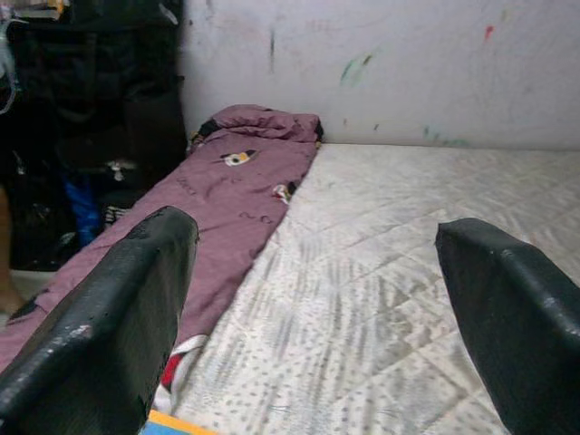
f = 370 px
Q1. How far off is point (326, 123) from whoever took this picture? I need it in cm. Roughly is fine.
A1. approximately 145 centimetres

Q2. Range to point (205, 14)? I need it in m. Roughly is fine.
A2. approximately 1.36 metres

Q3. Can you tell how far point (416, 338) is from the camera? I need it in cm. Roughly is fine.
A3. approximately 60 centimetres

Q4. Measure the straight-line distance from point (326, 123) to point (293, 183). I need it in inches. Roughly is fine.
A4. approximately 18 inches

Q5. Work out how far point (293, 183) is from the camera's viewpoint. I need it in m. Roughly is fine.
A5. approximately 1.10 metres

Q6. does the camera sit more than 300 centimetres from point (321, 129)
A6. no

